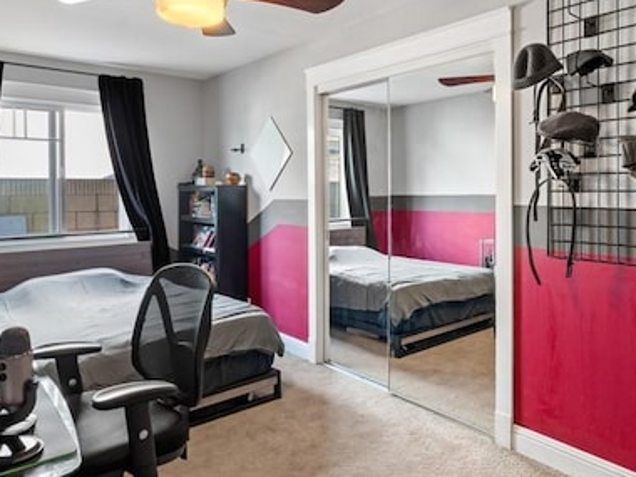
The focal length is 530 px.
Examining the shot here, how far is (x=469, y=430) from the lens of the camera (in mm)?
2971

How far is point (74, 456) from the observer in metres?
1.26

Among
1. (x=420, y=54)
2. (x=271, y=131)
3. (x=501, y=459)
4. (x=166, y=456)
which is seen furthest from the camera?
(x=271, y=131)

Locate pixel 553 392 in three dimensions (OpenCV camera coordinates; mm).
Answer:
(1161, 757, 2565)

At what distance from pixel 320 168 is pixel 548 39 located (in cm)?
194

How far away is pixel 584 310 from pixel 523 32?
1.40 meters

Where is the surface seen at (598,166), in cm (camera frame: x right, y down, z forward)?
(126, -32, 232)

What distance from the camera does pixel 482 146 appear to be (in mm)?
3126

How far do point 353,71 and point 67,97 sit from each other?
2.71m

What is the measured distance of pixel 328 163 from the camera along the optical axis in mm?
4072

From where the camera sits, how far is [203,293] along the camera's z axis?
6.77 ft

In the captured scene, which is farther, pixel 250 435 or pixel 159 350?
pixel 250 435

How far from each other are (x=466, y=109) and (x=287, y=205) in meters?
1.76

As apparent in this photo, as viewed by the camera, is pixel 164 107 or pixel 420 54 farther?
pixel 164 107

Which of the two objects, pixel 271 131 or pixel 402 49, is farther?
pixel 271 131

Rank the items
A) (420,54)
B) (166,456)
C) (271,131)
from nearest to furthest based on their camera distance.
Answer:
1. (166,456)
2. (420,54)
3. (271,131)

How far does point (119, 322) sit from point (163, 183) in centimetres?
218

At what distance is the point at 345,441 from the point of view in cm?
288

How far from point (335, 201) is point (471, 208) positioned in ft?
3.94

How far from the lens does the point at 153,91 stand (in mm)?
5110

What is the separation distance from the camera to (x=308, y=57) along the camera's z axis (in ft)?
13.4

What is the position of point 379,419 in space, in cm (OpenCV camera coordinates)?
(37, 108, 315)

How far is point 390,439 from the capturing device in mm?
2893
